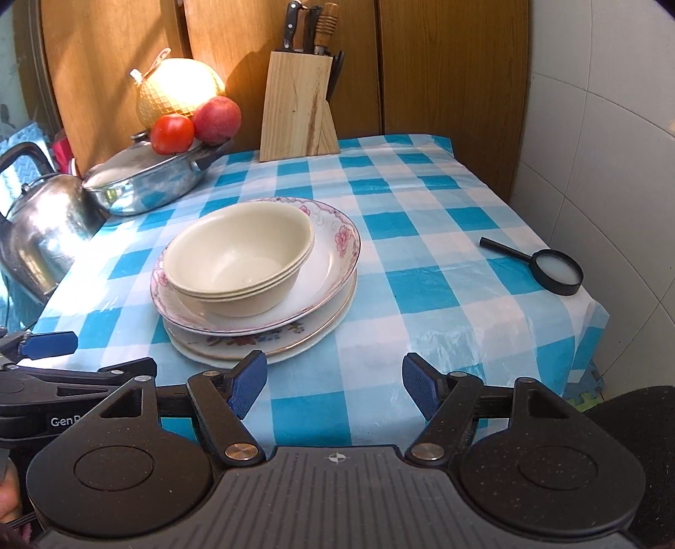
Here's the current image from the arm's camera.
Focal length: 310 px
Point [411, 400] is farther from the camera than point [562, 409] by 151 millimetres.
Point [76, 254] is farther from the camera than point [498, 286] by 134 millimetres.
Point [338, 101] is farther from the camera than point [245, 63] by 83 millimetres.
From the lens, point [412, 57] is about 504 millimetres away.
